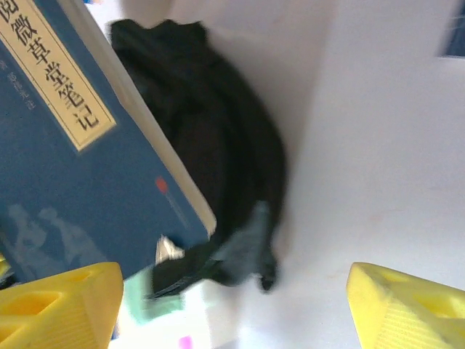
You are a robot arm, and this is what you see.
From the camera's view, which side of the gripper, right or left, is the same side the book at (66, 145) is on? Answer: Left.
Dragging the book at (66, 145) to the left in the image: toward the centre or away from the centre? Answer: Away from the centre.
